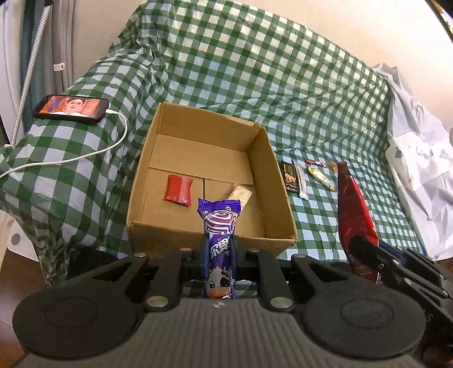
Input: In inches, what is the displacement from the camera's optical center to the phone? Use the axes x forward, y left, z up.
Output: (12.3, 10.5, 6.0)
